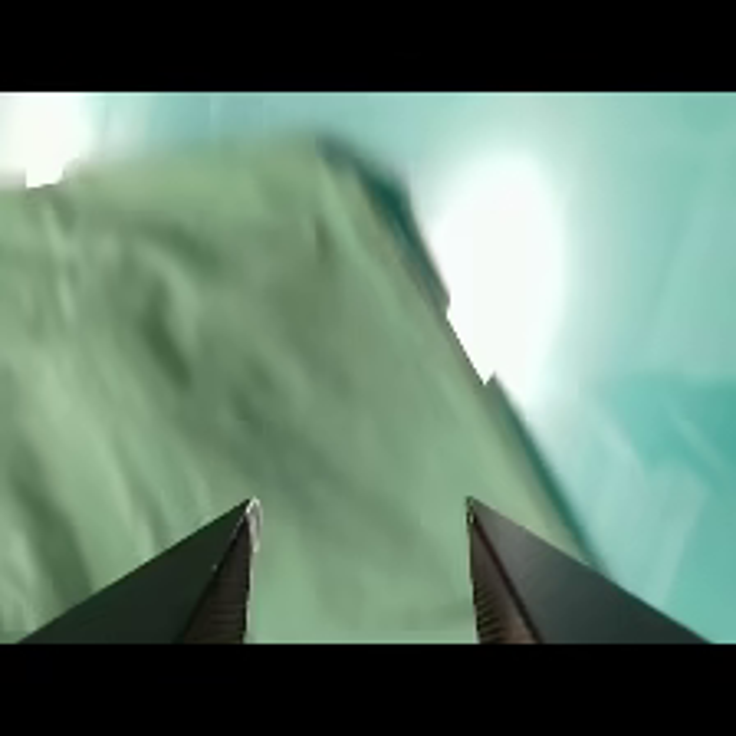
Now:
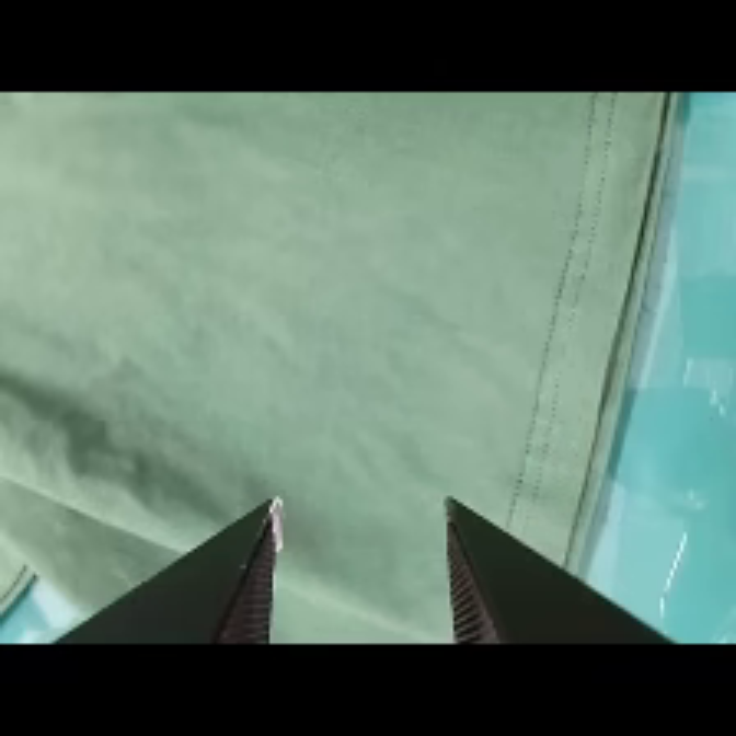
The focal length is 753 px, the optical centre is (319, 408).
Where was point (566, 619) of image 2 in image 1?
on the gripper
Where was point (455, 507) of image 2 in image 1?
on the gripper
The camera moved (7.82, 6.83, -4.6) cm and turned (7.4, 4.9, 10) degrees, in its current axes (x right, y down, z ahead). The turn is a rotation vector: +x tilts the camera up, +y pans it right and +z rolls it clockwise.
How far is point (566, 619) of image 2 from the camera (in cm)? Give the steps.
Match in image 1: it moves with the camera, so can't triangulate
Estimated depth ≈ 10.8 cm
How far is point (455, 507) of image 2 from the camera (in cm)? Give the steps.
Match in image 1: it moves with the camera, so can't triangulate
Estimated depth ≈ 16.0 cm
